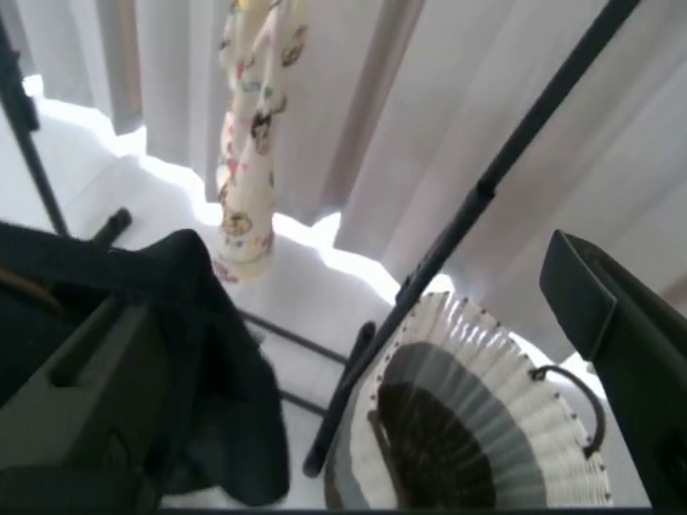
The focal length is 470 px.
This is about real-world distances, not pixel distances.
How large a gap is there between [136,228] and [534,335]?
111.0 cm

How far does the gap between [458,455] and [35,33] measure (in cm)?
145.0

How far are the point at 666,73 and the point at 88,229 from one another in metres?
1.292

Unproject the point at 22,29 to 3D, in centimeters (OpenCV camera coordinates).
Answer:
(-82.7, -58.8, 116.2)

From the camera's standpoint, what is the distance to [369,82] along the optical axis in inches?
37.29

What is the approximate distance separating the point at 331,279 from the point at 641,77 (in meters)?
0.843

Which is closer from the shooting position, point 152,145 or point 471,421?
point 471,421

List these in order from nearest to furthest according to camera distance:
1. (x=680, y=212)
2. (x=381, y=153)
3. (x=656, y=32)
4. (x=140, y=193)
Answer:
(x=656, y=32)
(x=680, y=212)
(x=381, y=153)
(x=140, y=193)

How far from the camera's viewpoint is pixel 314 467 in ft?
3.388

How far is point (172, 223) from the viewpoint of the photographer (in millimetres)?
1272

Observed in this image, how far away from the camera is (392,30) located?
2.789ft

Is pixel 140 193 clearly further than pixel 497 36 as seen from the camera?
Yes

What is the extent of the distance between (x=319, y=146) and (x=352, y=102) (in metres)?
0.164

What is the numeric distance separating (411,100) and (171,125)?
0.684 meters

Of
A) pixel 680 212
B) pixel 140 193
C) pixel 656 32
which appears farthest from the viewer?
pixel 140 193

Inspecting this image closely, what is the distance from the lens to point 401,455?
1.023 m

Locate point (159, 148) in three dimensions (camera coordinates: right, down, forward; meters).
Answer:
(-0.532, -0.317, 1.327)

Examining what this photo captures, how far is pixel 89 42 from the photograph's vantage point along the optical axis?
111.3 cm

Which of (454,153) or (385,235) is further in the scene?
(385,235)

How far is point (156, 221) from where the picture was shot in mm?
1262

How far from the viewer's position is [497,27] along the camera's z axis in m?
0.769

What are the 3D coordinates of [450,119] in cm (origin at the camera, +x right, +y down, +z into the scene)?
(21.1, -27.5, 92.2)

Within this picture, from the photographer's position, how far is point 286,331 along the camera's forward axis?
47.49 inches
